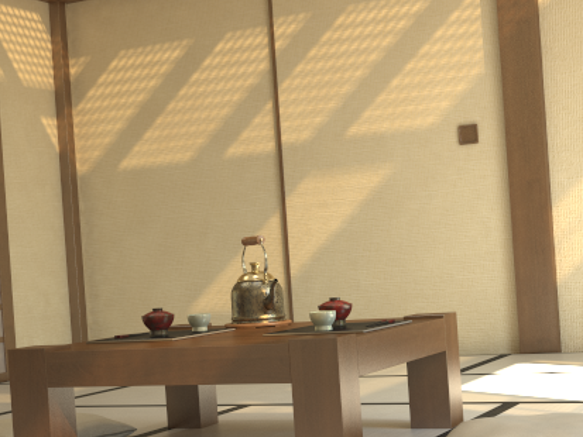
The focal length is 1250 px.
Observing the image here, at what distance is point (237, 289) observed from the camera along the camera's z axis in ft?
13.3

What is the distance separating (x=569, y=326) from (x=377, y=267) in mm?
1057

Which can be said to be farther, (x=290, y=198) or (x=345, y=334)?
(x=290, y=198)

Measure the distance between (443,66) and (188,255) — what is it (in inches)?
72.4

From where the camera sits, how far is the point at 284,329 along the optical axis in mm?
3801

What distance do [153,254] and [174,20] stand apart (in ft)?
4.54

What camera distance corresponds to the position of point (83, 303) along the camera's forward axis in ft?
24.8

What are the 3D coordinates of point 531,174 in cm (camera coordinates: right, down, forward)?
(120, -22, 641)

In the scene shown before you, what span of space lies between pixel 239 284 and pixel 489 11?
10.1ft

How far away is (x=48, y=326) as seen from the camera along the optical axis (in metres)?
7.32

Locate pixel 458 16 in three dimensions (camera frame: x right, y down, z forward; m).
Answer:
(0.86, -1.05, 6.65)

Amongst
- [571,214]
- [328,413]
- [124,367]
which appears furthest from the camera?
[571,214]

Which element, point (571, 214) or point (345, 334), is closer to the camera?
point (345, 334)

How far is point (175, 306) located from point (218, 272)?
349mm

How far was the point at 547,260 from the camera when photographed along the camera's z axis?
20.9 ft

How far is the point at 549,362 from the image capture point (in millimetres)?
5818

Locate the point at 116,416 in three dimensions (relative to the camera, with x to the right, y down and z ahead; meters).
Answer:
(-0.66, 0.75, 4.70)

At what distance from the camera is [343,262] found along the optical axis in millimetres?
6900

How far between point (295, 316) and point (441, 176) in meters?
1.13

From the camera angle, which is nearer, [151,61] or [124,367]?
[124,367]

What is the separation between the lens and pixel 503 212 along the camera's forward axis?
6.55m

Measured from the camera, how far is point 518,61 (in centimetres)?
644

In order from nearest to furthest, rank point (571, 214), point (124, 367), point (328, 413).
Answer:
point (328, 413)
point (124, 367)
point (571, 214)
